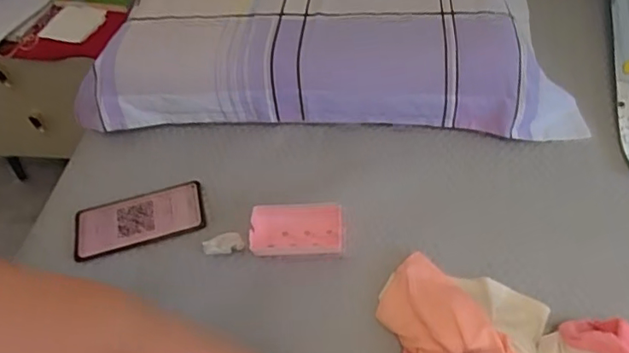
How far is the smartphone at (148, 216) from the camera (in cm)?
69.0
